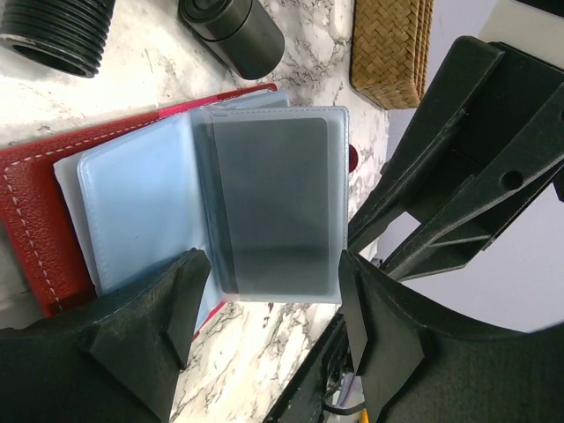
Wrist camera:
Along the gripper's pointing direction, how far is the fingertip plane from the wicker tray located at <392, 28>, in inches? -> 10.9 in more.
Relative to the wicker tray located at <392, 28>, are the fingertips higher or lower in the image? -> The fingertips are lower in the image.
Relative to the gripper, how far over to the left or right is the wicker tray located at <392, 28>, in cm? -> 11.3 cm right, approximately.
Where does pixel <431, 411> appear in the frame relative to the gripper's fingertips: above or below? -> In the frame, pixel <431, 411> is below the gripper's fingertips.
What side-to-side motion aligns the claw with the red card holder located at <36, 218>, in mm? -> It's 56 mm left.
